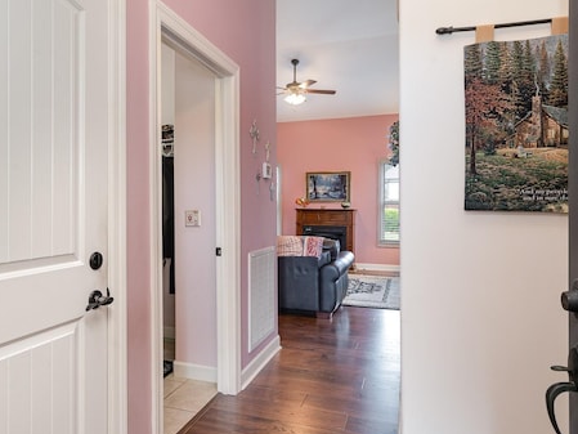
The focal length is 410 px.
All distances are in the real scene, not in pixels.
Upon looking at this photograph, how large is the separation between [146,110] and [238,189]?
1022 mm

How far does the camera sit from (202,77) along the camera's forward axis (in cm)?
273

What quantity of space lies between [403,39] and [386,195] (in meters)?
6.61

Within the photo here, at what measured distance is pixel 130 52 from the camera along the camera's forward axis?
64.8 inches

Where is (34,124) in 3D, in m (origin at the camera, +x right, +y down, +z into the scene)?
(-0.79, -0.29, 1.21)

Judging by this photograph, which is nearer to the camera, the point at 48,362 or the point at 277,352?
the point at 48,362

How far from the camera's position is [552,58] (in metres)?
1.51

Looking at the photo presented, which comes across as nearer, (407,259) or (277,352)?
(407,259)

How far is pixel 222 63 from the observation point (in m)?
2.46

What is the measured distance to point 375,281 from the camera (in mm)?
6820

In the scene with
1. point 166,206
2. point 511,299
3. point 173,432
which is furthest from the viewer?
point 166,206

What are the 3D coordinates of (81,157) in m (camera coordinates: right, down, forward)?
(-0.74, -0.21, 1.40)

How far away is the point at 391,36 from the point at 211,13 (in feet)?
10.5

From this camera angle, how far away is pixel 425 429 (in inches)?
65.9

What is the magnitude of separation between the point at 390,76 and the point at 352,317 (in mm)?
3665

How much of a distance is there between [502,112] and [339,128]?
6.90 m

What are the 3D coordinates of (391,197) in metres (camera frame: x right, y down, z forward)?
(1.97, -0.38, 8.08)

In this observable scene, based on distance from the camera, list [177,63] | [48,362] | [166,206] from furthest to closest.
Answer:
[166,206] → [177,63] → [48,362]

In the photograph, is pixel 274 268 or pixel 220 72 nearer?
pixel 220 72

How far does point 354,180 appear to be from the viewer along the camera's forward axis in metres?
8.24

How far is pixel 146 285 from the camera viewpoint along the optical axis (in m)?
1.77

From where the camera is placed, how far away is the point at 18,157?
3.78 ft

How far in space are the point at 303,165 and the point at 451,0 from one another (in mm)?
6935
